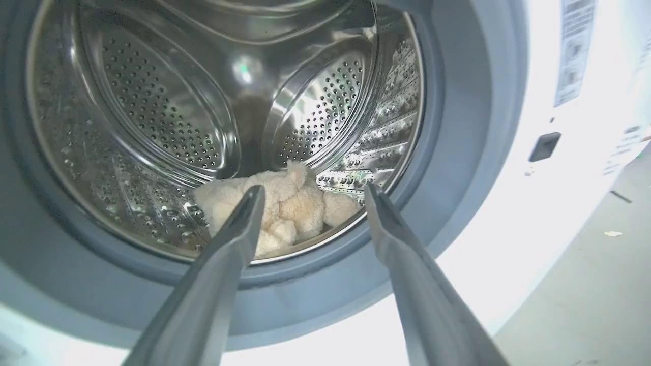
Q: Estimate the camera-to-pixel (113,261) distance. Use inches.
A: 7.1
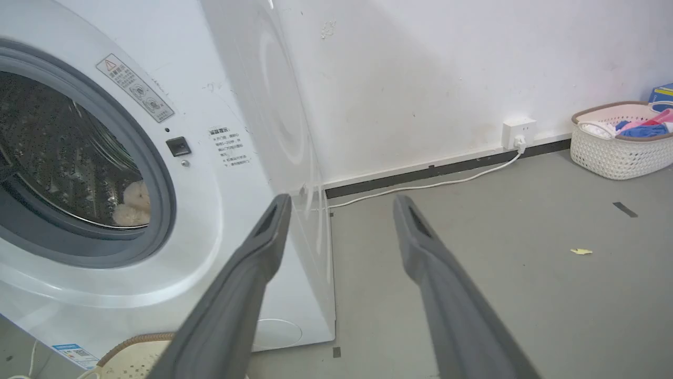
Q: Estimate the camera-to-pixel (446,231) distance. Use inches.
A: 28.7
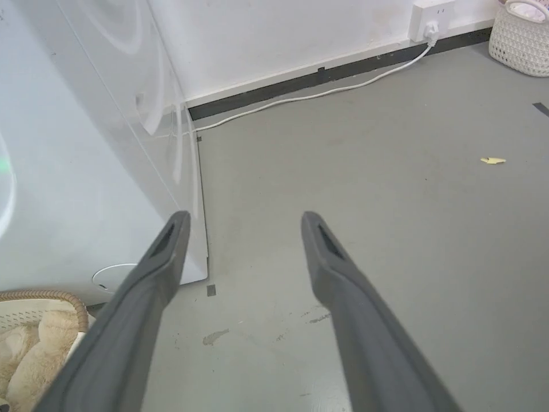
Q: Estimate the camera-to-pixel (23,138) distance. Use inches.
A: 8.2
